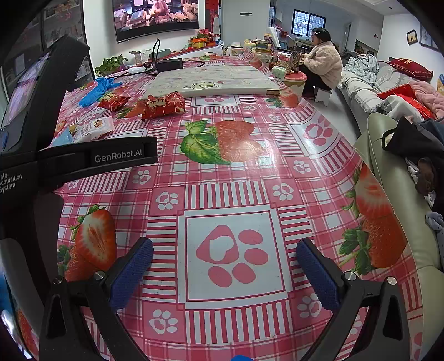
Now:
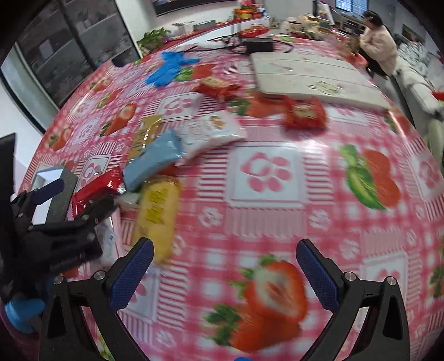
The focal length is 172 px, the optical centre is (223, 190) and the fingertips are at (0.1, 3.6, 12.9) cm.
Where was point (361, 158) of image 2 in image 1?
[209, 127]
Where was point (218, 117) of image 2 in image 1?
[100, 120]
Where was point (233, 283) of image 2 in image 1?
[72, 227]
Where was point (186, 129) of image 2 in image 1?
[80, 130]
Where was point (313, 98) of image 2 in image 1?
[174, 92]
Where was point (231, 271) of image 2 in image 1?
[73, 218]
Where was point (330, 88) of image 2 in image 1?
[206, 84]
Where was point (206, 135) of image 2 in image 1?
[87, 132]
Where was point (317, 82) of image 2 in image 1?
[198, 83]
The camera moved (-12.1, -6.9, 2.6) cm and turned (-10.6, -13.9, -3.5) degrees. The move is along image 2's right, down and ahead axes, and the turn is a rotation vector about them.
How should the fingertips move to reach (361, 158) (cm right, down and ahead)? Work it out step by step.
In image 1: (209, 127)
Lens distortion: too large to triangulate
Depth by eye ≈ 14.4 cm
Right of the camera ≈ 15.4 cm
Down from the camera ≈ -3.5 cm
From the fingertips = (right, down, depth) - fingertips = (15.4, -3.5, 14.4) - (0.1, 3.6, 12.9) = (15.3, -7.1, 1.5) cm
Between the fingers? no
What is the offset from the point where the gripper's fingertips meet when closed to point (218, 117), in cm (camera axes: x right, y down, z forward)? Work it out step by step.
In image 1: (100, 120)
Lens distortion: too large to triangulate
Depth by eye ≈ 18.0 cm
Right of the camera ≈ -0.6 cm
Down from the camera ≈ -8.2 cm
From the fingertips = (right, down, depth) - fingertips = (-0.6, -8.2, 18.0) - (0.1, 3.6, 12.9) = (-0.7, -11.8, 5.1) cm
Between the fingers? no
